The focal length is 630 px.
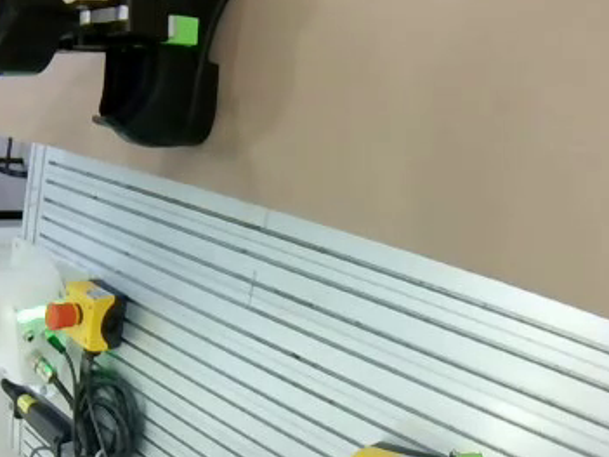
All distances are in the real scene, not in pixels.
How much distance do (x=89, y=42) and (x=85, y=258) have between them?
1.741 ft

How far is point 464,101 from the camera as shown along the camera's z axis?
41.3 centimetres

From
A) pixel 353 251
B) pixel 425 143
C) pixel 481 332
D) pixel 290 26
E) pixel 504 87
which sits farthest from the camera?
pixel 353 251

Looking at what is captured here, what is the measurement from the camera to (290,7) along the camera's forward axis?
496 mm

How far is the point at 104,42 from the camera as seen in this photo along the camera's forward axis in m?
0.443

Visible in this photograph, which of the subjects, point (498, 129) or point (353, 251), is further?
point (353, 251)

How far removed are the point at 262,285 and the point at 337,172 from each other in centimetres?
25.7

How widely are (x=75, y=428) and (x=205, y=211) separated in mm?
404

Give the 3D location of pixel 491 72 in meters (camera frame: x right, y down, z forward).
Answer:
(0.125, -0.105, 0.400)

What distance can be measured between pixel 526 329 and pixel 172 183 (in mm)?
469

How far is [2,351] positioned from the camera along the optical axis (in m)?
0.847

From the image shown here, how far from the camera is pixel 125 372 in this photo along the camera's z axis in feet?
2.800

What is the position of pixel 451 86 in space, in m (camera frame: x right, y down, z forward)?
(0.101, -0.098, 0.418)

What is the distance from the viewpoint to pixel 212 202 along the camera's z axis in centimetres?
74.2

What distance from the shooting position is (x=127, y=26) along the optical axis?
421mm

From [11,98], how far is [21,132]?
61mm

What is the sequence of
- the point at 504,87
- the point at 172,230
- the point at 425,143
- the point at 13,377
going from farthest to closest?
1. the point at 13,377
2. the point at 172,230
3. the point at 425,143
4. the point at 504,87

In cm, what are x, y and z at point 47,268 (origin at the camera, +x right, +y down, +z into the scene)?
(-39.4, 5.6, 91.5)

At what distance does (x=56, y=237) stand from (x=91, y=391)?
0.258 metres

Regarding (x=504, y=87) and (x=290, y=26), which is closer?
(x=504, y=87)

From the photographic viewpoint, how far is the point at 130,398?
0.840 m

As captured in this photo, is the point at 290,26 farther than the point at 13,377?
No

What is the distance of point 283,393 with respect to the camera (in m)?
0.685
